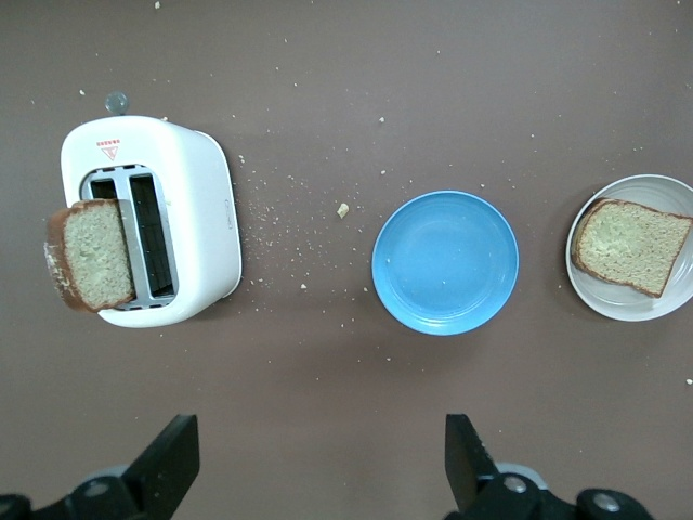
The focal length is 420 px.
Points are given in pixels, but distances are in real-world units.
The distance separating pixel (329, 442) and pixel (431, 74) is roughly 54.5 cm.
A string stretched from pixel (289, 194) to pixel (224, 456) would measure 41.5 cm.
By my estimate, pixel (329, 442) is 63.6 cm from the camera.
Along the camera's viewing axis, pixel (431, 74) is 54.7 cm out.
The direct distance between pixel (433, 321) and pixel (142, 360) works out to 43.4 cm.
